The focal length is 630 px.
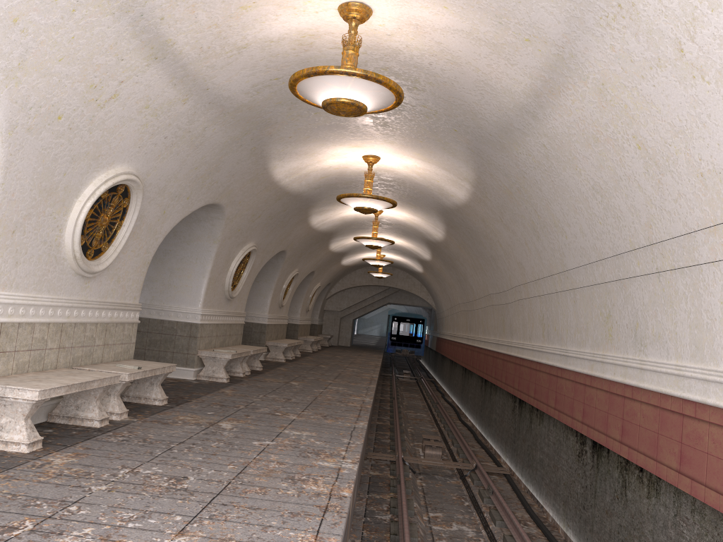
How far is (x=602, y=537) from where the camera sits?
254 inches

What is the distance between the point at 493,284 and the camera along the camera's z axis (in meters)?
12.9

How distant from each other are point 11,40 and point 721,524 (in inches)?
230

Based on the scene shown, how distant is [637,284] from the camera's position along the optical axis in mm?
5670

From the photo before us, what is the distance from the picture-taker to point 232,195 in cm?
970

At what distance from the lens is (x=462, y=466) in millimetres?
10464

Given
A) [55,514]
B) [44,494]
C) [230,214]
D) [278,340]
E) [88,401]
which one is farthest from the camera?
[278,340]

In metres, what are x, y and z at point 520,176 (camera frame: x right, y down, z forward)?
(1.94, -1.15, 7.61)

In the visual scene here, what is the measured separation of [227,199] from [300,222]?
463cm

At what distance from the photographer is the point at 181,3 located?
4.95 meters

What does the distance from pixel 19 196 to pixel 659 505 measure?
19.5 feet

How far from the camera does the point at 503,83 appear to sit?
5.91 meters

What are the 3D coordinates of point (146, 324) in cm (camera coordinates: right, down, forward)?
(-376, 93, 1094)

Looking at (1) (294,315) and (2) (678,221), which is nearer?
(2) (678,221)

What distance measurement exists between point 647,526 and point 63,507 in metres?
4.65

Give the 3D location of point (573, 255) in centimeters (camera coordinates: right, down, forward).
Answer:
(247, -19, 730)

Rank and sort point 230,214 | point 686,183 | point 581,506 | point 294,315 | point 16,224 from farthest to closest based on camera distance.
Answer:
point 294,315 > point 230,214 > point 581,506 > point 16,224 > point 686,183

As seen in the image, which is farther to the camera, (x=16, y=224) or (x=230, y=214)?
(x=230, y=214)

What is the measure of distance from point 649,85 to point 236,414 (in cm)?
579

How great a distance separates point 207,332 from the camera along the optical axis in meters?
11.4

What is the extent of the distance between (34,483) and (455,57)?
16.2 ft

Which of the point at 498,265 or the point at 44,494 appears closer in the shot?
the point at 44,494

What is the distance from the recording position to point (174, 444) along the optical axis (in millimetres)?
5751
